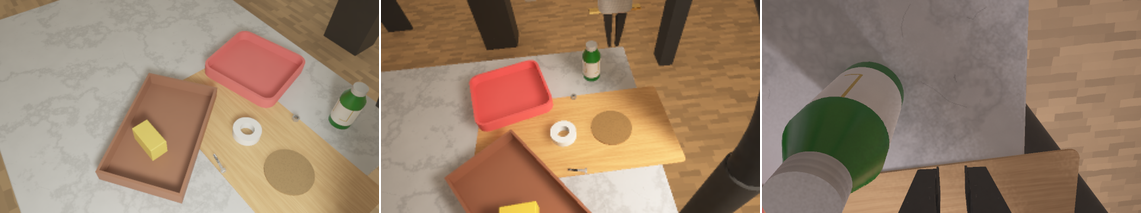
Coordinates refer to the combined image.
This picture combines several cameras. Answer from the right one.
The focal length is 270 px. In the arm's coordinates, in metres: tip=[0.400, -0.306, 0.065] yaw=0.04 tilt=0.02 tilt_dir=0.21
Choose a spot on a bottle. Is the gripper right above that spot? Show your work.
Bottle: pixel (836, 142)
Spot straight below the gripper: (945, 90)
Error right in the image ~ -0.048 m
Error up in the image ~ 0.015 m (measured parallel to the ground, though from here the point appears below the landing spot)
Image right, in the arm's axes = (cos(yaw), sin(yaw)) = (cos(0.04), sin(0.04)) = (0.999, 0.040)
Image up, in the arm's axes = (-sin(yaw), cos(yaw)) = (-0.040, 0.999)
Move = error right * image right + error up * image up = -0.048 * (0.999, 0.040) + 0.015 * (-0.040, 0.999) = (-0.049, 0.013) m
New position = tip + move = (0.400, -0.306) + (-0.049, 0.013) = (0.351, -0.293) m
Distance to move = sqrt((-0.049)**2 + 0.013**2) = 0.051 m
Lined up (within 0.02 m)? 0.051 >= 0.02, so no
